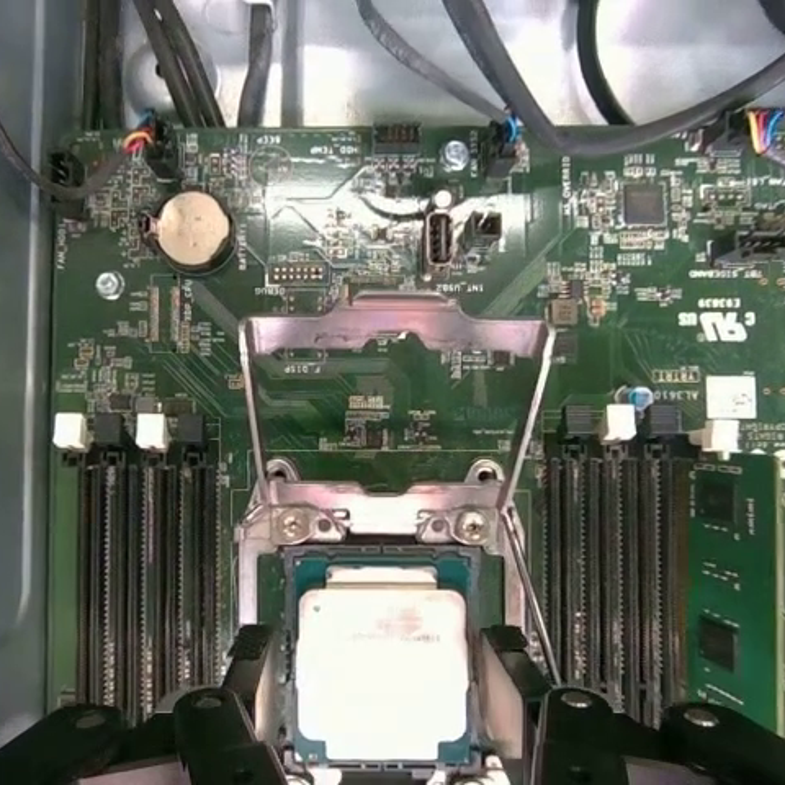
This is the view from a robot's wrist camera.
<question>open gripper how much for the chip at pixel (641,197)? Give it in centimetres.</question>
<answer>1.1 cm</answer>
